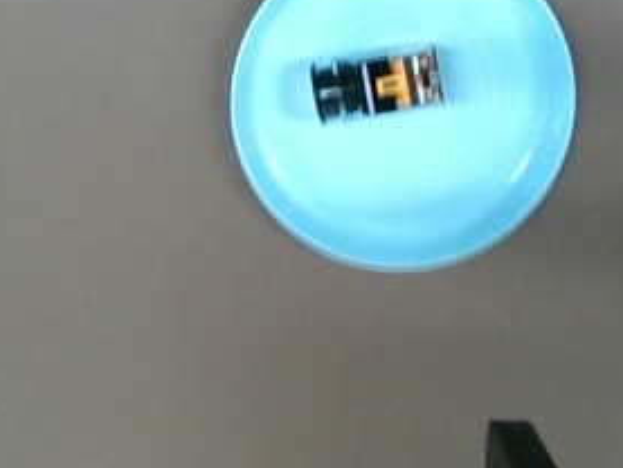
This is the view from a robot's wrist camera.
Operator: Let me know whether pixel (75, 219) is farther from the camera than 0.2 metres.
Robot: yes
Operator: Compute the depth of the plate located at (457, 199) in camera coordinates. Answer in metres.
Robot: 0.498
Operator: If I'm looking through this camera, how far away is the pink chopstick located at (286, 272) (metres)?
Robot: not found
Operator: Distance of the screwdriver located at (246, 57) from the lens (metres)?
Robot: no screwdriver visible
